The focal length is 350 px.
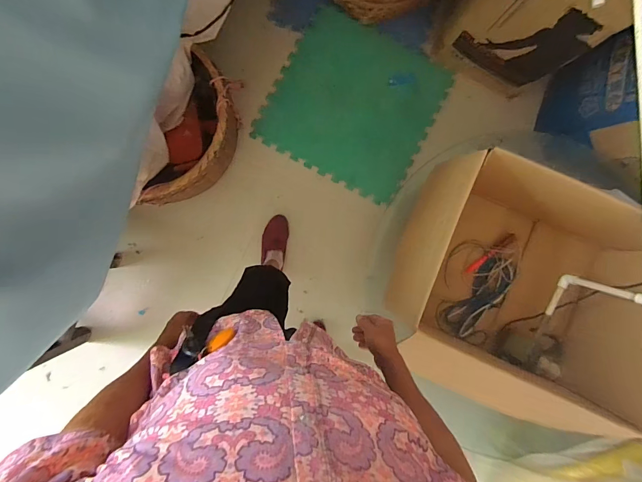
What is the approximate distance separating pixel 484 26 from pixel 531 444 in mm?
1281

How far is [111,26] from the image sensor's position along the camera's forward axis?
53.8 centimetres

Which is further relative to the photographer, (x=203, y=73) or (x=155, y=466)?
(x=203, y=73)

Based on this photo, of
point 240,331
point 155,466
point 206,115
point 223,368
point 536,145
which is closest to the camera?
point 155,466

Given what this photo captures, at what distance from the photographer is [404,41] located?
4.196ft

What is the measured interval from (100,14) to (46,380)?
1225 mm

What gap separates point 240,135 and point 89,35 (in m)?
0.68

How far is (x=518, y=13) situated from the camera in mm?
939

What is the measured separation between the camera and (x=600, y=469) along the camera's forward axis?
0.88 metres

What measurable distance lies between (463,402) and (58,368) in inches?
54.63

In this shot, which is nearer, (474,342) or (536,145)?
(474,342)

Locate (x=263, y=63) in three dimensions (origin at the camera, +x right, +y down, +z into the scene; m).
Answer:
(-0.201, -0.615, 1.186)

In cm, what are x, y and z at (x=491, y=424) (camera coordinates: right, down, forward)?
(53.7, 57.7, 113.8)

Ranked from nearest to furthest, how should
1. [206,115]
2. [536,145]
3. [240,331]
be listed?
[240,331], [206,115], [536,145]

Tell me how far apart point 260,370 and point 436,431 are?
29.2cm

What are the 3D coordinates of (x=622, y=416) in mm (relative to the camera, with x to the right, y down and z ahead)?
(671, 390, 803)

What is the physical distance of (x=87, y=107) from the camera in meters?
0.61

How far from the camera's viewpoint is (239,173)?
124.4 centimetres

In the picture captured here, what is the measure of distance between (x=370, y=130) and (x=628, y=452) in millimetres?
1133

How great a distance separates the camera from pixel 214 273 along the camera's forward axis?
1289mm

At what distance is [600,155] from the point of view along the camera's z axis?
111.8cm

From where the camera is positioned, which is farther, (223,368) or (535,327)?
(535,327)

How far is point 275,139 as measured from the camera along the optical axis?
124.6cm
